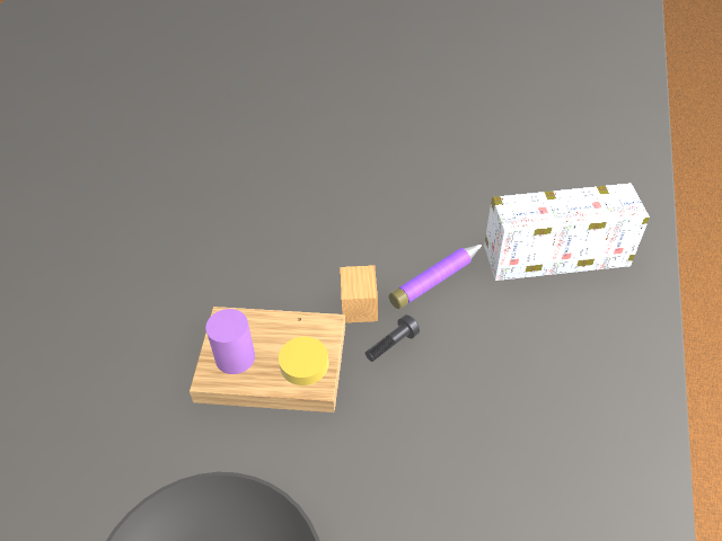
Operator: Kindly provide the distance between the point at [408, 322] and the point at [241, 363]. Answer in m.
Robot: about 0.16 meters
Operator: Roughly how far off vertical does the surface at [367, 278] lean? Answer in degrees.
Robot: about 90°
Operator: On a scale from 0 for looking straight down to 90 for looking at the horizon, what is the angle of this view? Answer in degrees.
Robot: about 41°
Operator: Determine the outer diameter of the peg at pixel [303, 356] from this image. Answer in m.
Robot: about 0.04 meters
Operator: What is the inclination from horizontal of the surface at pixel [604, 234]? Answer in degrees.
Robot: about 90°
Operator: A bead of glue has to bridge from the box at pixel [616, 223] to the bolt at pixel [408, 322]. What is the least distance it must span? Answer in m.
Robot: about 0.11 meters
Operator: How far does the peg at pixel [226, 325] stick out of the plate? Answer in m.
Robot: about 0.05 meters
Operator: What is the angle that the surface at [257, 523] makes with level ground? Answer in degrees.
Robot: about 34°
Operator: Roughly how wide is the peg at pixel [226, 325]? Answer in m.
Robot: about 0.04 meters
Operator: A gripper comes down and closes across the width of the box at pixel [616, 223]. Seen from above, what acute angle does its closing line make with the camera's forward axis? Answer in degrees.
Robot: about 7°
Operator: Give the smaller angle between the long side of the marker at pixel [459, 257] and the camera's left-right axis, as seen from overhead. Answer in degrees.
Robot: about 39°
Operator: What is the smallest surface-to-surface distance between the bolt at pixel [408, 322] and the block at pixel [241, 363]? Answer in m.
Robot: about 0.02 meters
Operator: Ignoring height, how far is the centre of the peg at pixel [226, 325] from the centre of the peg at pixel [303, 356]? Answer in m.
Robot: about 0.06 meters
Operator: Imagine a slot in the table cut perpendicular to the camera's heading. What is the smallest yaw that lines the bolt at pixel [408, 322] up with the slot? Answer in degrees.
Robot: about 42°
